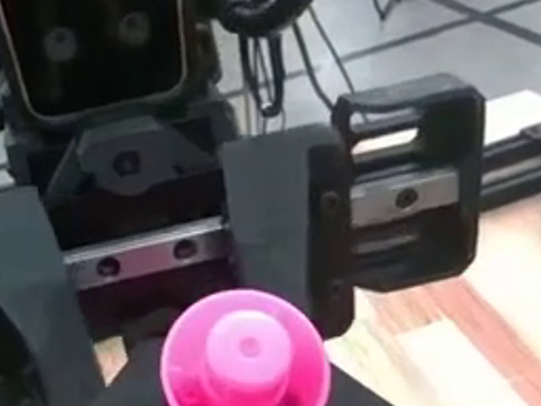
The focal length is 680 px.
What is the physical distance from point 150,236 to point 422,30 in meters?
3.107

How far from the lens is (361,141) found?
186 mm

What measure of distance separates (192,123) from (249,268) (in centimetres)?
5.4

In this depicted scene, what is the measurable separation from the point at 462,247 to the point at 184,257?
0.079 metres

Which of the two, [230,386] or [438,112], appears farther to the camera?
[438,112]

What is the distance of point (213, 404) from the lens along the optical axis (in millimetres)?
72

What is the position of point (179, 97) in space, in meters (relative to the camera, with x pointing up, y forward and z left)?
(0.028, 0.181, 0.025)

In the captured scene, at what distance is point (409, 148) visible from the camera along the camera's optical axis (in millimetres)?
193

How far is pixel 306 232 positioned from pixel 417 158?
2.25 inches

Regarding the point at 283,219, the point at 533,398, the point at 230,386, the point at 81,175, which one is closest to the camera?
the point at 230,386

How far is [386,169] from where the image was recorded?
0.193 m

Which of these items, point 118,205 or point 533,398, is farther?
point 533,398

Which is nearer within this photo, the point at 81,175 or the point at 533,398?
the point at 81,175

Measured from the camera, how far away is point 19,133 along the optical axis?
175 mm

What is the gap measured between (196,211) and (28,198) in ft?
0.162

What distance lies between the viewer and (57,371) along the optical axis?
122 millimetres

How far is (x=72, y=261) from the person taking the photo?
167 millimetres

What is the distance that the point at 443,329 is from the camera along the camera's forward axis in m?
0.544

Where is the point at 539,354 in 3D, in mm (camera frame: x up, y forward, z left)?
(-108, 511, -186)

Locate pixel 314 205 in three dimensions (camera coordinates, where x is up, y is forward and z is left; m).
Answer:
(-0.001, 0.165, -0.010)

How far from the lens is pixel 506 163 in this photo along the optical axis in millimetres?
696

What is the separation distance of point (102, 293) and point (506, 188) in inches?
21.50

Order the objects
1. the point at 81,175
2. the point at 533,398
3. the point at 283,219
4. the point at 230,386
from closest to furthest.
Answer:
the point at 230,386 < the point at 283,219 < the point at 81,175 < the point at 533,398
